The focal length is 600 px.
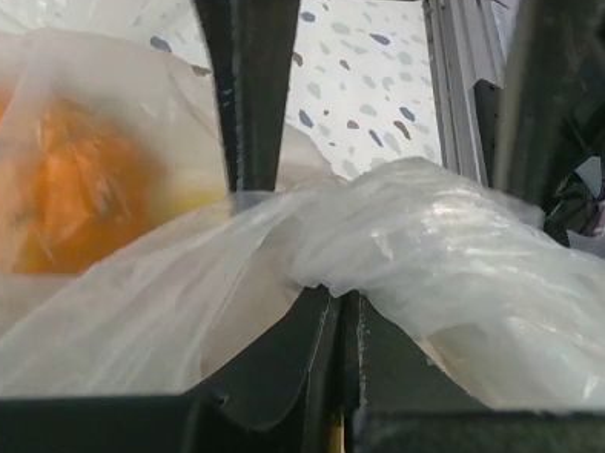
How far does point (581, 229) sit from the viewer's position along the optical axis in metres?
0.489

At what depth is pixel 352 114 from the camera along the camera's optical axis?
440 mm

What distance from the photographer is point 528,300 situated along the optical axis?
0.371ft

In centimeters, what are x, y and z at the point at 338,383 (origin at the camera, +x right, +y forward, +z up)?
(0.5, 8.1, -2.1)

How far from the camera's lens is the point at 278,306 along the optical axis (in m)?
0.127

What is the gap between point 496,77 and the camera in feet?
1.899

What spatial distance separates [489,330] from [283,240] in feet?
0.151

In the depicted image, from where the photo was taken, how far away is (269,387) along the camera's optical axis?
3.16 inches

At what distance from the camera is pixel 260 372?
87mm

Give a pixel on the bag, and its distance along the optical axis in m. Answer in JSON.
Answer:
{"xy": [387, 221], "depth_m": 0.118}

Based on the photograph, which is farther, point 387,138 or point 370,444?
point 387,138

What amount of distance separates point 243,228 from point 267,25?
4.8 cm

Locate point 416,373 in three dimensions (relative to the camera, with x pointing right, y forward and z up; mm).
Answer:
(16, 83, -20)

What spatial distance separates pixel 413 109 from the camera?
48.1cm

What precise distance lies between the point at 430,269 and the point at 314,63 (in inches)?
14.33

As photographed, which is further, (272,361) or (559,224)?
(559,224)

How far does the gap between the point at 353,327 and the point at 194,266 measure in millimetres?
46

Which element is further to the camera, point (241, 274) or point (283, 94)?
point (283, 94)
